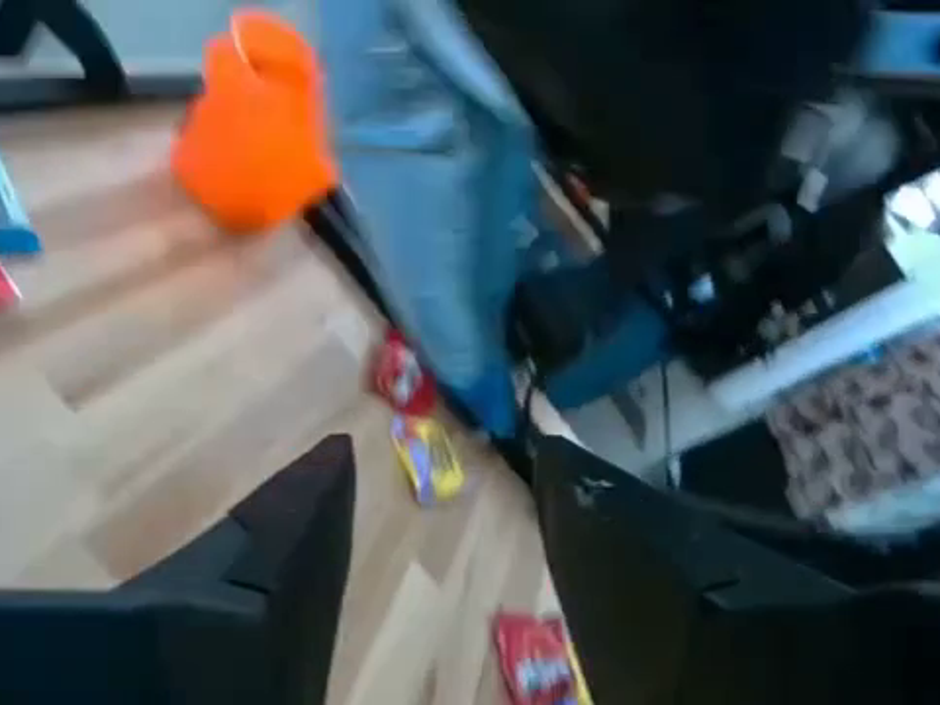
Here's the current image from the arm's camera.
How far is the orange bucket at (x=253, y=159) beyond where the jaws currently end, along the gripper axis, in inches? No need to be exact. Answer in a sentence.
The fingertips would draw level with the orange bucket after a forward move of 16 inches.
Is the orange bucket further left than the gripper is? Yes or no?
yes
